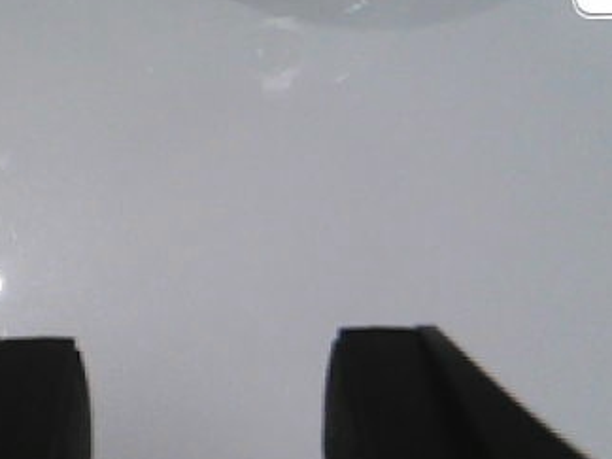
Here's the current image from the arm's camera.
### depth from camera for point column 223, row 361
Maybe 37.0 cm.

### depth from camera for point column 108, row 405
Maybe 35.7 cm.

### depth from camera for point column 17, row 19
Maybe 46.7 cm.

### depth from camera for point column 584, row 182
Maybe 43.2 cm.

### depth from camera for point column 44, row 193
Maybe 40.8 cm.

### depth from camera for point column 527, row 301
Maybe 39.6 cm.

